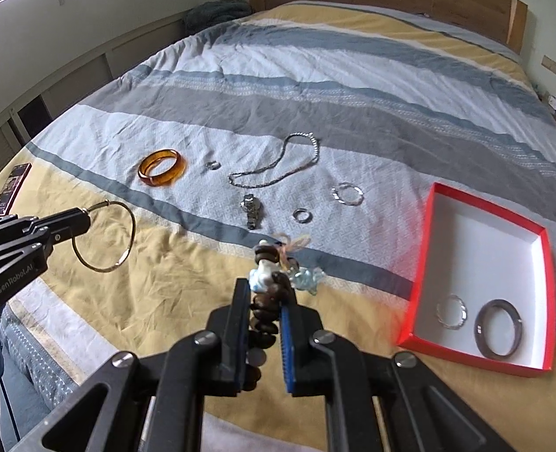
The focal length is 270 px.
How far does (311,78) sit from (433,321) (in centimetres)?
57.2

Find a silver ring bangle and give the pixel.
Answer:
[451, 311]

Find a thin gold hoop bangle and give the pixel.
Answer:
(107, 236)

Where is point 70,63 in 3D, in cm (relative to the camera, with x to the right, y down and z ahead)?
(-103.6, -81.0, 86.0)

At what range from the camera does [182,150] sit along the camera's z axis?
1.351 feet

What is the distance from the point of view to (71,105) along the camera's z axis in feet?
3.28

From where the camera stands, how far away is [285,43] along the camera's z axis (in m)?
0.81

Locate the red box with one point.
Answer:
[426,262]

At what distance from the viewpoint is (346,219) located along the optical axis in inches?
12.13

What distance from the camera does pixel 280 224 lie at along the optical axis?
312 millimetres

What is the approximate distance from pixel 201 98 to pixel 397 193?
1.494 ft

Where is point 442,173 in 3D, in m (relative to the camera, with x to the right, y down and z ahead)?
(0.256, -0.078, 0.355)

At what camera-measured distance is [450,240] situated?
28.7cm

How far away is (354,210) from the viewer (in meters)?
0.32

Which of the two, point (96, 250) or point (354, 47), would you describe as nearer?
point (96, 250)

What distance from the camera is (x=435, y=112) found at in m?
0.48

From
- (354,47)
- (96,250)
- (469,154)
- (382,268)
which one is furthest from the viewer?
(354,47)

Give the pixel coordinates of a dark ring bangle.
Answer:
(499, 328)

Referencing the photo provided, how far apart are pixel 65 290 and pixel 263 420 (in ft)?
0.92

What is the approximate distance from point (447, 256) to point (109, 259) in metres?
0.41

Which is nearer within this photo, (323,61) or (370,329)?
(370,329)
